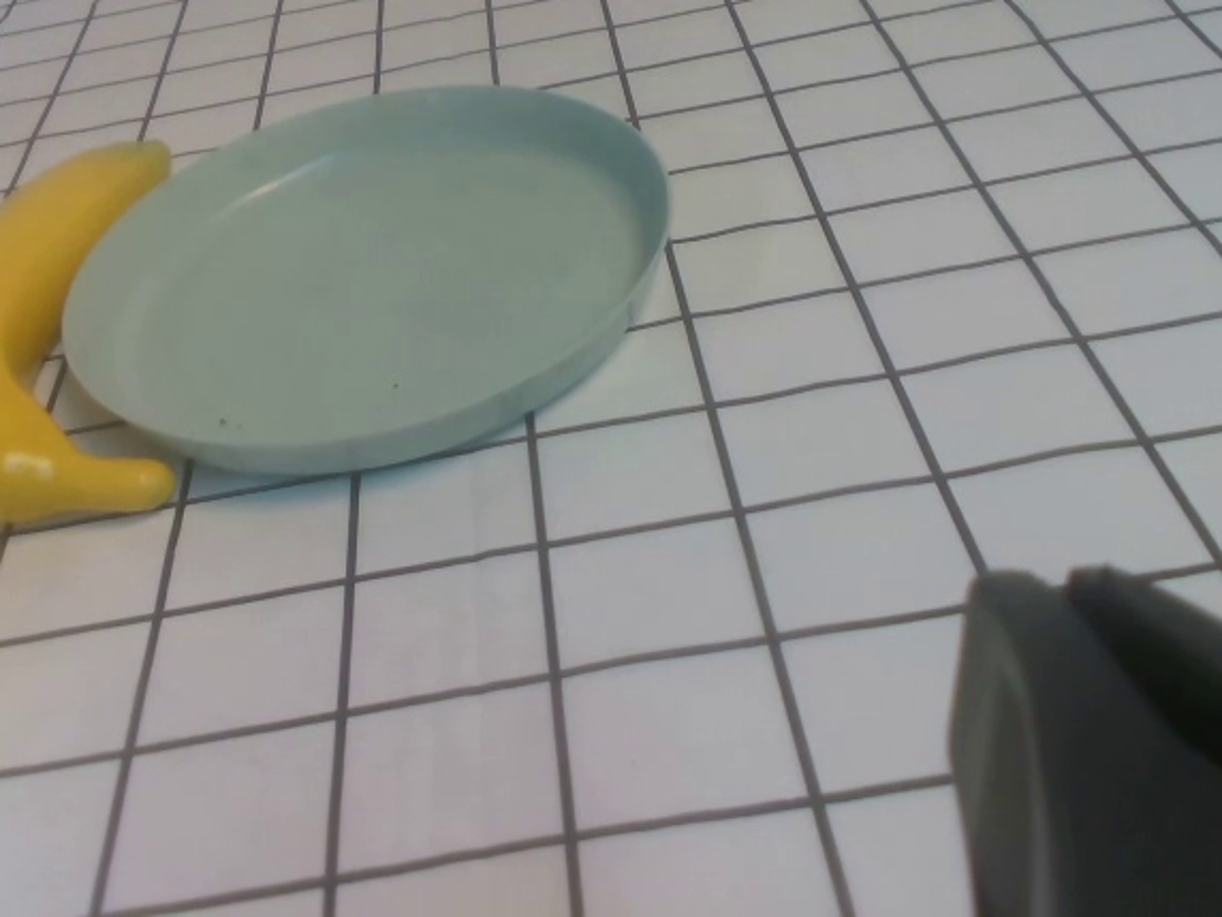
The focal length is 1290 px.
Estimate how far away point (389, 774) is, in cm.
27.8
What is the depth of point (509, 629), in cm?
30.3
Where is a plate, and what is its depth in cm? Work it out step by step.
Location: (385, 274)
Edge pixels: (72, 365), (667, 202)
Apparent size = √((667 - 72)² + (365 - 202)²) = 617 px
Physical size ≈ 18.5 cm
Distance from the camera = focal length · physical size / apparent size = 1290 · 18.5 / 617 = 38.7 cm
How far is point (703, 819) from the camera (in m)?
0.258
